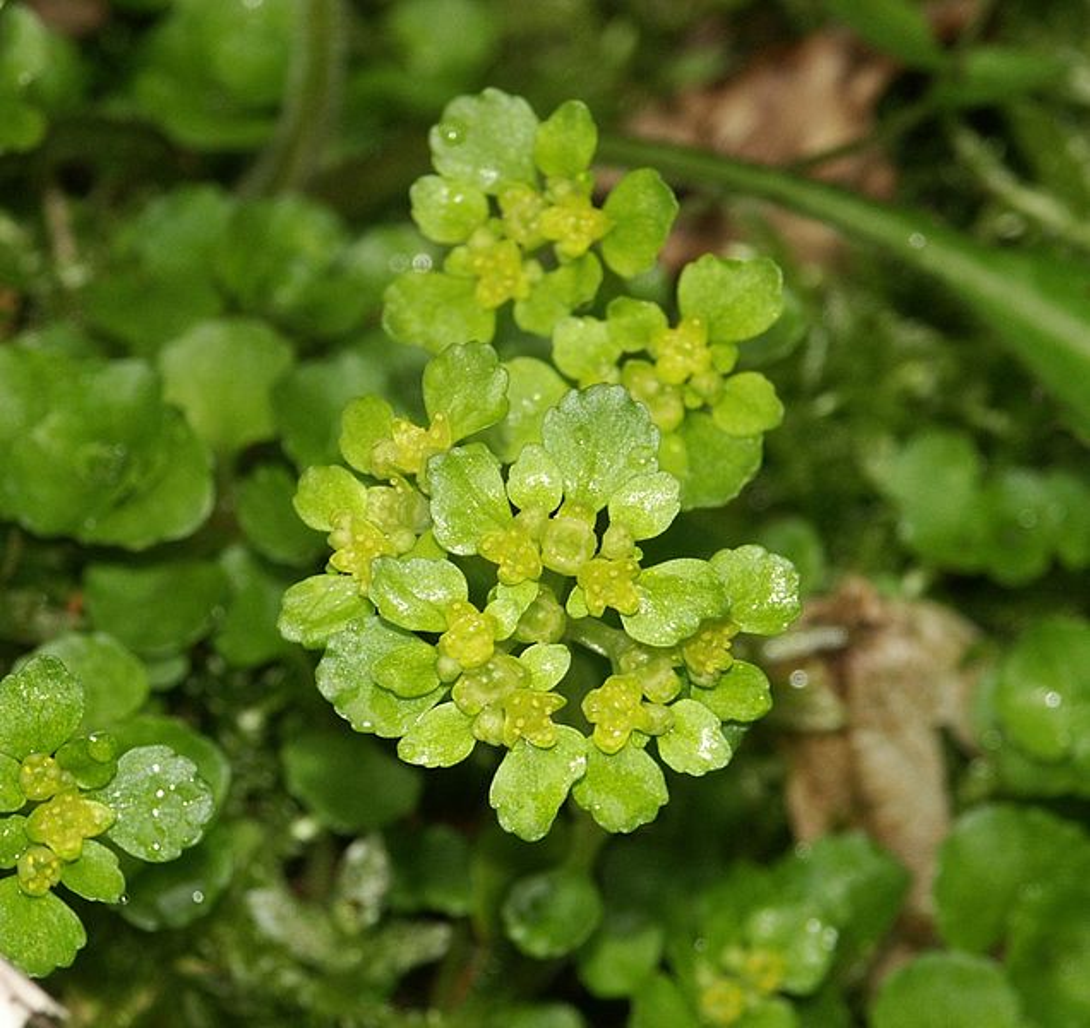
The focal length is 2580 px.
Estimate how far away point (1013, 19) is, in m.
0.220
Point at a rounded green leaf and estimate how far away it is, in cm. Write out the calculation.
Location: (998, 869)
Opposite edges: (940, 927), (1054, 816)
Size in the image = √((1054 − 940)² + (927 − 816)²) = 159 px
Real size ≈ 1.1 cm
Distance from the camera = focal length × real size / size in the image = 2580 × 1.1 / 159 = 17.8 cm
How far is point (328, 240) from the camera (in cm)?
18.6
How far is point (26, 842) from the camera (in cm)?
14.0
